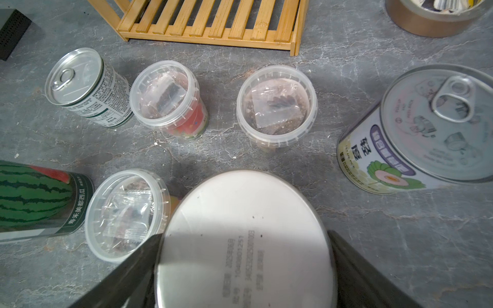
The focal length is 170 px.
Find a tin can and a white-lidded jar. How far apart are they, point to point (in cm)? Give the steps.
Tin can: at (84, 87), depth ~ 20.2 cm
White-lidded jar: at (167, 104), depth ~ 17.3 cm
Offset in the image plane ~ 11.2 cm
Depth offset = 20.2 - 17.3 = 2.9 cm
Total distance = sqrt(offset in the image plane**2 + depth offset**2) = sqrt(11.2**2 + 2.9**2) = 11.6 cm
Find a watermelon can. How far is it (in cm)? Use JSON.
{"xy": [45, 197], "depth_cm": 17.6}
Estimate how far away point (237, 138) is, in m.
0.21
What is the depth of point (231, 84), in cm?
24.0
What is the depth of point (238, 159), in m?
0.21
